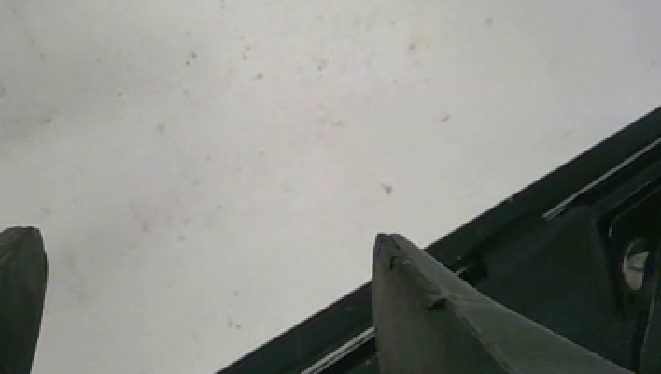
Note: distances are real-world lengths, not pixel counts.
(1) how far pixel column 615, row 12 from pixel column 417, row 68
Solution: 16.2 cm
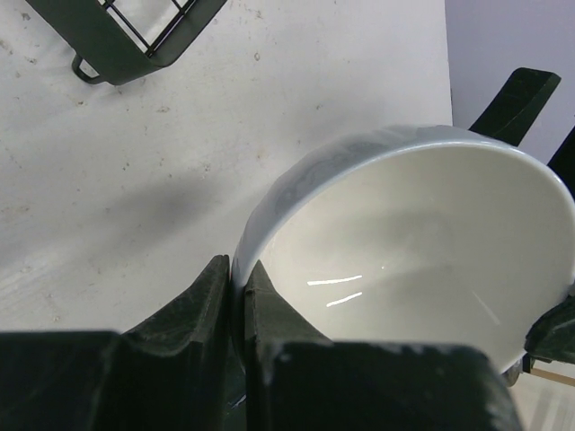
(2) how far pixel column 306, row 262 from pixel column 128, row 314
Solution: 14.9 cm
